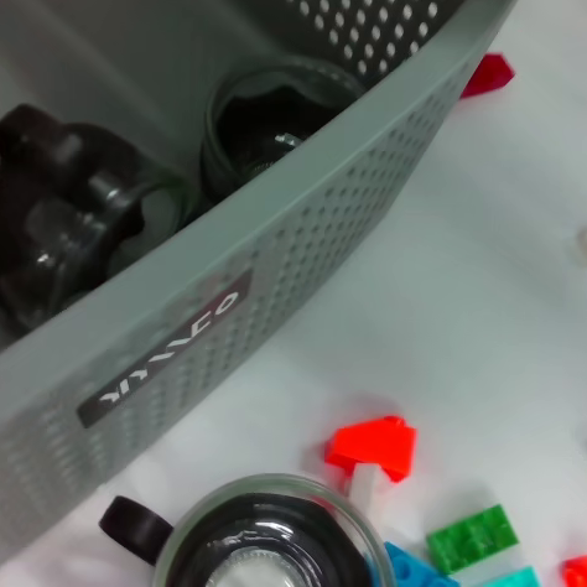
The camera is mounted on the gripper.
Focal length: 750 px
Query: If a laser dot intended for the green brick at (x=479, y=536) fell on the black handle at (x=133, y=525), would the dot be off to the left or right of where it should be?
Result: left
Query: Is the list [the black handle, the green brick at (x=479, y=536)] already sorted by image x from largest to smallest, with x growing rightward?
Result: no
